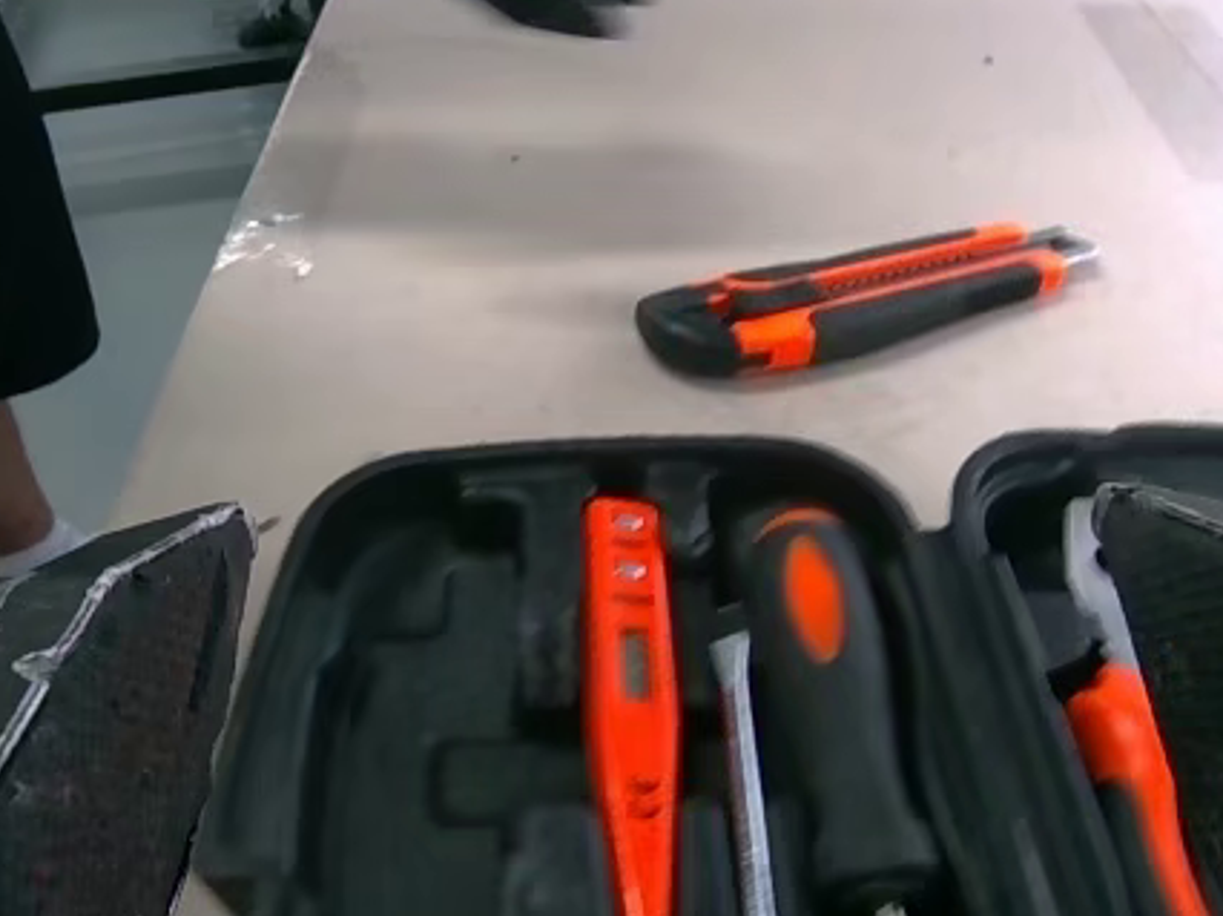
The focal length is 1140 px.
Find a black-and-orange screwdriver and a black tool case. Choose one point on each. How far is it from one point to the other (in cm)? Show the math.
Black-and-orange screwdriver: at (633, 704), depth ≈ 22.3 cm
Black tool case: at (397, 848), depth ≈ 21.3 cm
Offset across the image ≈ 5.1 cm
Depth offset = 22.3 - 21.3 = 1.0 cm
Distance = sqrt(offset across the image^2 + depth offset^2) = sqrt(5.1^2 + 1.0^2) = 5.2 cm
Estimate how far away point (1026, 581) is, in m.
0.244
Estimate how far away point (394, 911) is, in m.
0.204
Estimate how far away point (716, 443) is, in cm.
26.5
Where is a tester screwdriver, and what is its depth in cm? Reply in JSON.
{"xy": [819, 636], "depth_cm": 22.8}
